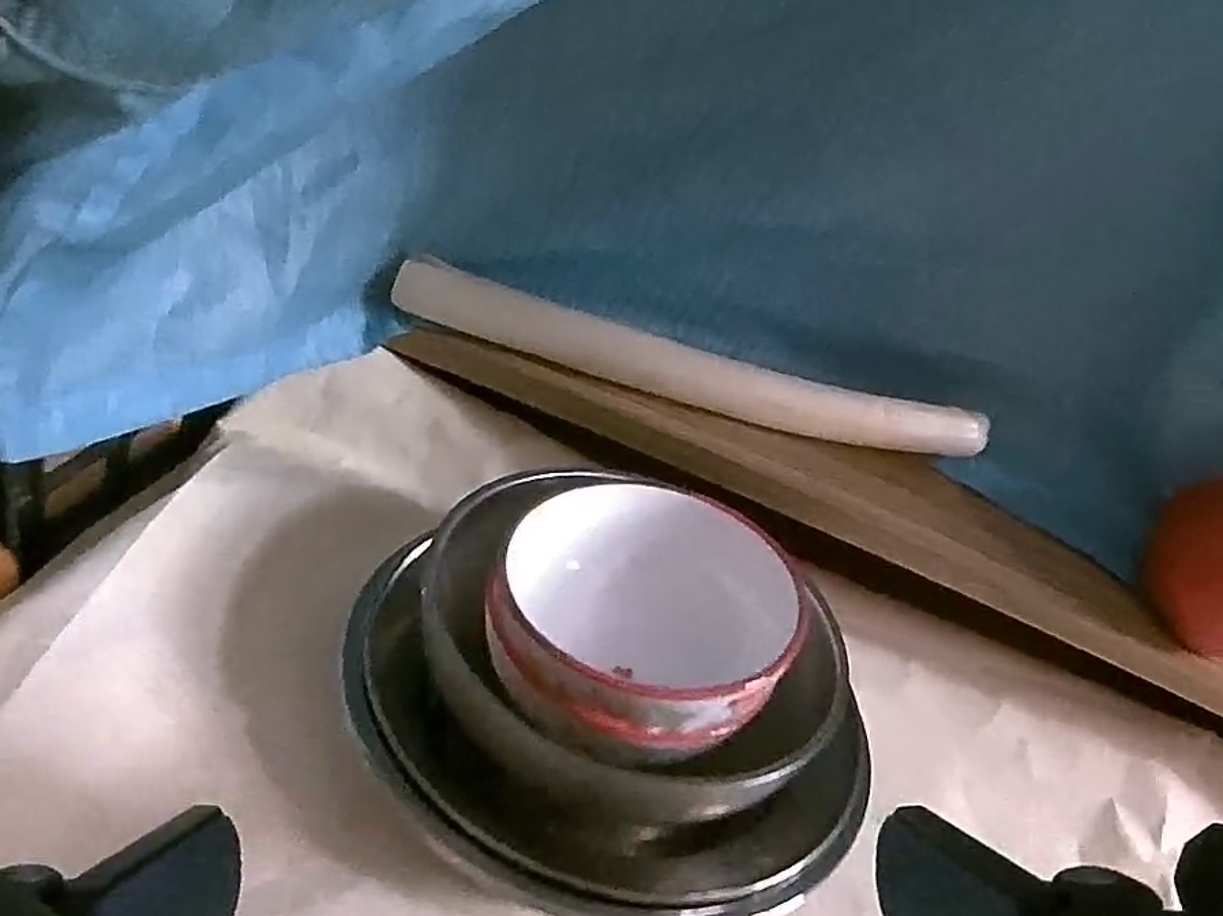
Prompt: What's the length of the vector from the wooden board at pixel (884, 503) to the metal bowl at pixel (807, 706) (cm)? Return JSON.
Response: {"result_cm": 10.2}

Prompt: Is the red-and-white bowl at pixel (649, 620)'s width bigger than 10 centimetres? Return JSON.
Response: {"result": false}

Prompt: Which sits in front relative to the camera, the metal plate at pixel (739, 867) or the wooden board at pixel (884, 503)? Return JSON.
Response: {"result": "metal plate"}

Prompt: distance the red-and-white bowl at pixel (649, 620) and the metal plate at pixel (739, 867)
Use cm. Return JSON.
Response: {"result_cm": 7.2}

